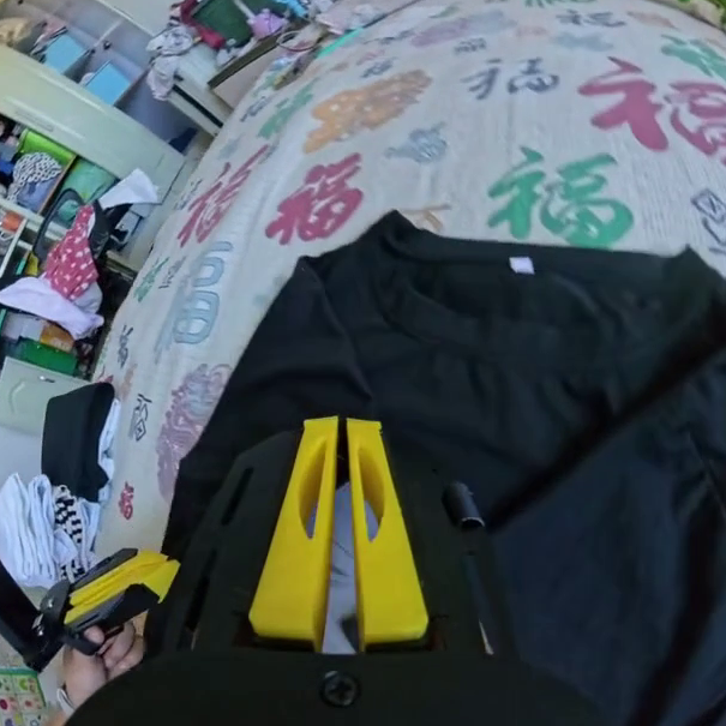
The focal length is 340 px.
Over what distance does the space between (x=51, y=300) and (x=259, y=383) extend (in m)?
0.999

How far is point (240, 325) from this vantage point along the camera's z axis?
336mm

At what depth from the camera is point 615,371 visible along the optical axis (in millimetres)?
149

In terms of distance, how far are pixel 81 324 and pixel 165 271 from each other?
0.601 meters

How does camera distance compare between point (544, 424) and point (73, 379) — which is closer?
point (544, 424)

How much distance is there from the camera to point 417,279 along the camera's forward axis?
0.232 metres

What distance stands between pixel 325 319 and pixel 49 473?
0.601m

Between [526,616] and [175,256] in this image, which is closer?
[526,616]

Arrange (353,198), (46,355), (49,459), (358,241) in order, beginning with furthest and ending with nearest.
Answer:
1. (46,355)
2. (49,459)
3. (353,198)
4. (358,241)

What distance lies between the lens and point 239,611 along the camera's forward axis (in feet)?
0.167

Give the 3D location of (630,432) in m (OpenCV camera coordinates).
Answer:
(0.134, 0.028, 0.136)

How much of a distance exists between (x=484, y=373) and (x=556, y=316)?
54 millimetres

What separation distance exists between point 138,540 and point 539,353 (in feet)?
1.502

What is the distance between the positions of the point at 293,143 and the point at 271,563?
1.729 feet

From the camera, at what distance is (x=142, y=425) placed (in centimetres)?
38.5

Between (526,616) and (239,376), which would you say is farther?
(239,376)

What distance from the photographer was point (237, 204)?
41.4cm

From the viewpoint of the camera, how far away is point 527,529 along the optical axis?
0.479ft

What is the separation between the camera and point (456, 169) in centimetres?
26.8

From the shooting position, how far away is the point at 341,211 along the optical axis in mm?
325

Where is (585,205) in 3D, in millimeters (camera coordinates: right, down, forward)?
(153, -115, 198)

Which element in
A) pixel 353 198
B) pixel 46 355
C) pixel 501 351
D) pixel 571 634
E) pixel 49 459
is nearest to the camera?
pixel 571 634

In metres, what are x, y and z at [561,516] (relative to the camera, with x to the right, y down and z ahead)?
(0.101, 0.072, 0.141)
